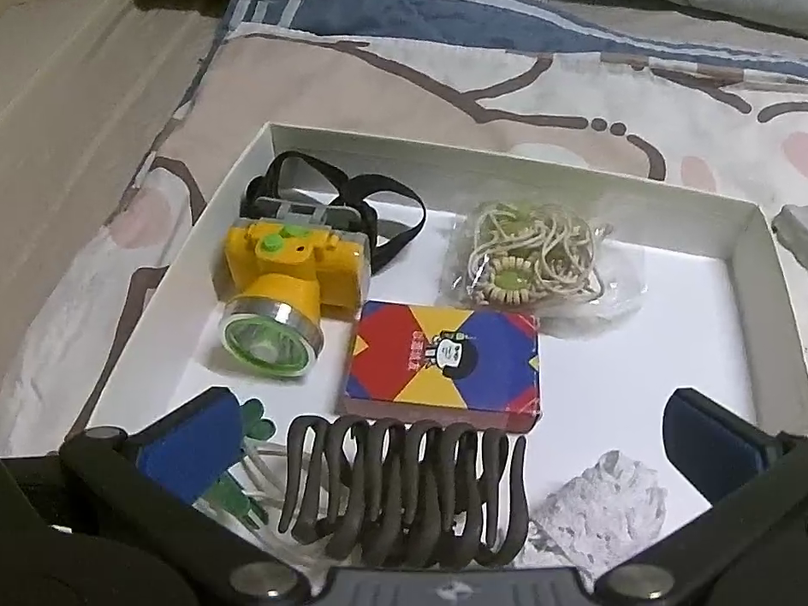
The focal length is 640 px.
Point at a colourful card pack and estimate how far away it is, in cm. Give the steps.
Pixel: (422, 363)
Edges: (351, 356), (537, 374)
Size in pixels = sqrt((537 - 351)**2 + (374 - 356)**2) = 187 px
Physical size ~ 9.0 cm
Distance = focal length * physical size / size in pixels = 640 * 9.0 / 187 = 30.8 cm
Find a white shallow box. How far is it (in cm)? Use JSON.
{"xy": [712, 324], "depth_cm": 35.7}
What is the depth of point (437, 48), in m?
0.508
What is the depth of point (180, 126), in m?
0.399
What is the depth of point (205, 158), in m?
0.388
